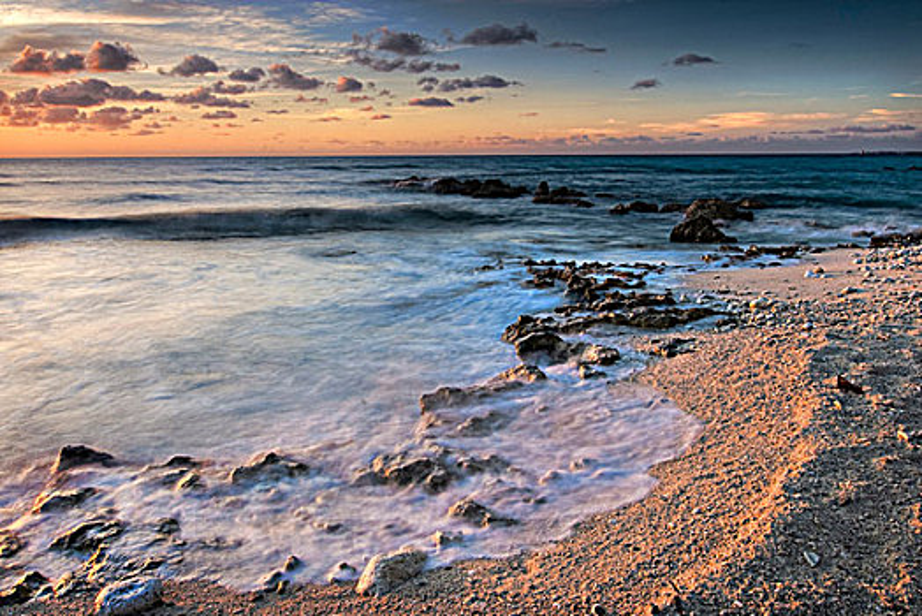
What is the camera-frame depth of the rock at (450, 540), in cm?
325.0
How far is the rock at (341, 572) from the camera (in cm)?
302.9
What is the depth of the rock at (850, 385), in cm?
443.6
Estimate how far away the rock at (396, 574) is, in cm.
295.5
